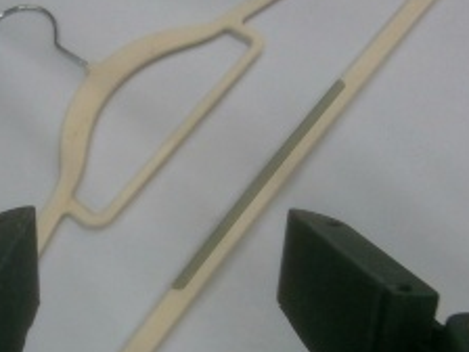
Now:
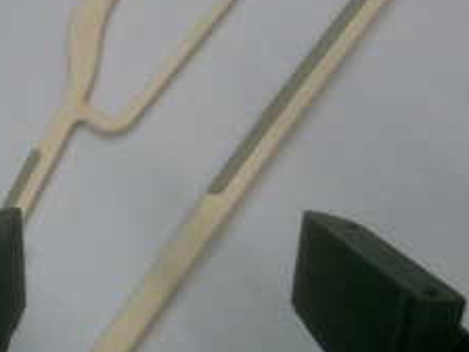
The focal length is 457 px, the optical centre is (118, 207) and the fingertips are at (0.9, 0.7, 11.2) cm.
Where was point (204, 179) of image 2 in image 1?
[168, 275]
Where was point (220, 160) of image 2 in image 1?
[184, 258]
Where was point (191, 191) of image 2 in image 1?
[158, 284]
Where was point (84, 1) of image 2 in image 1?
[76, 105]
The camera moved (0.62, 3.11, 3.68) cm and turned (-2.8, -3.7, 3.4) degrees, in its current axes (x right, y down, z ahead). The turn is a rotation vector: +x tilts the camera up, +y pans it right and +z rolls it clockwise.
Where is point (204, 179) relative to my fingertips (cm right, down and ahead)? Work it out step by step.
Same point in image 1: (168, 275)
Lens distortion: small
With the camera's turn undone = (168, 275) rotated by (2.8, 3.7, -3.4) degrees = (201, 249)
Shift in y = 249 − 179 = 70 px
Pixels from centre = 249 − 207 = 42 px
Depth = (focal length × move down − pixels from centre × move ahead) ÷ shift = (457 × 3.11 − 42 × 3.68) ÷ 70 = (1421.27 − 154.56) ÷ 70 = 1266.71 ÷ 70 = 18.1 cm
Right of the camera = (x − centre x) × depth ÷ focal length = (204 − 118) × 18.1 ÷ 457 = 3.4 cm
Down from the camera = (y − centre y) × depth ÷ focal length = (179 − 207) × 18.1 ÷ 457 = -1.1 cm
From the fingertips = (right, down, depth) − fingertips = (3.4, -1.1, 18.1) − (0.9, 0.7, 11.2) = (2.5, -1.8, 6.9) cm
Would closing now pinch that exact spot? no
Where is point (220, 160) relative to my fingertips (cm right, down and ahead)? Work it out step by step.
Same point in image 1: (184, 258)
Lens distortion: small
With the camera's turn undone = (184, 258) rotated by (2.8, 3.7, -3.4) degrees = (216, 231)
Shift in y = 231 − 160 = 71 px
Pixels from centre = 231 − 207 = 24 px
Depth = (focal length × move down − pixels from centre × move ahead) ÷ shift = (457 × 3.11 − 24 × 3.68) ÷ 71 = (1421.27 − 88.32) ÷ 71 = 1332.95 ÷ 71 = 18.8 cm
Right of the camera = (x − centre x) × depth ÷ focal length = (220 − 118) × 18.8 ÷ 457 = 4.2 cm
Down from the camera = (y − centre y) × depth ÷ focal length = (160 − 207) × 18.8 ÷ 457 = -1.9 cm
From the fingertips = (right, down, depth) − fingertips = (4.2, -1.9, 18.8) − (0.9, 0.7, 11.2) = (3.3, -2.6, 7.6) cm
Would closing now pinch that exact spot? no
